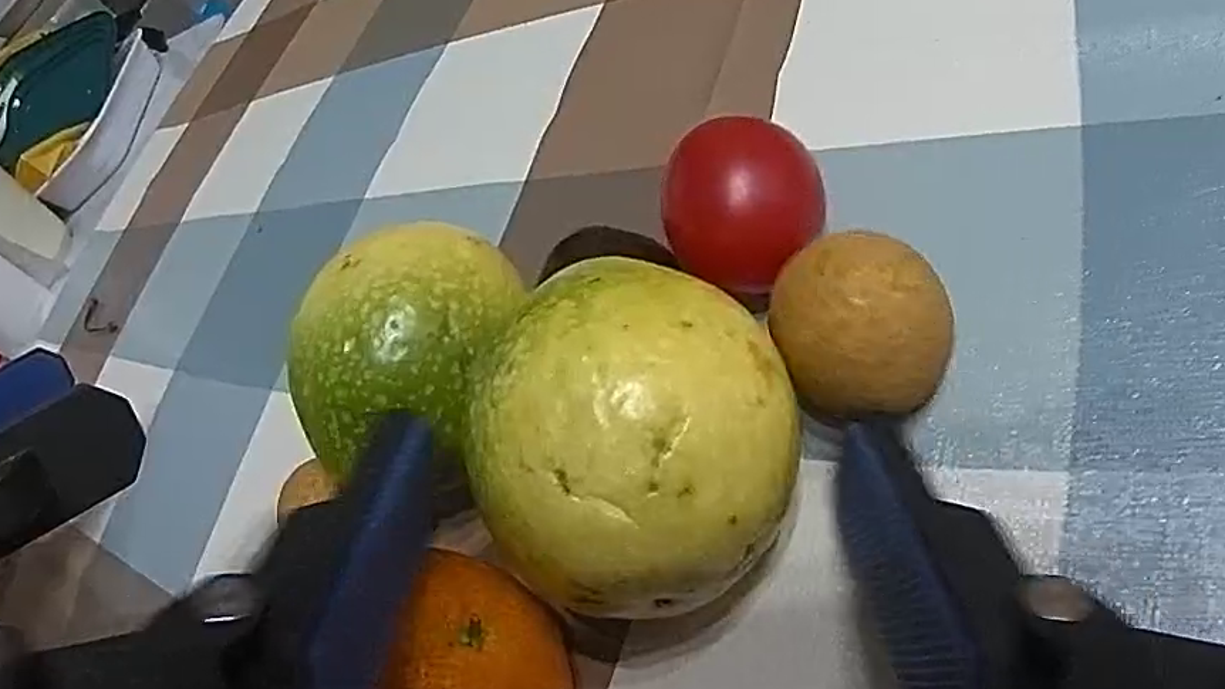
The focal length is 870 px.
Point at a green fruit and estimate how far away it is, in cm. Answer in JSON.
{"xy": [402, 334], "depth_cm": 13.8}
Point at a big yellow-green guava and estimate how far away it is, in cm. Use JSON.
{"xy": [634, 441], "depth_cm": 10.0}
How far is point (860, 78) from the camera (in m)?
0.175
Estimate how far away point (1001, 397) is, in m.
0.121
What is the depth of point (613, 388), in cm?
10.3
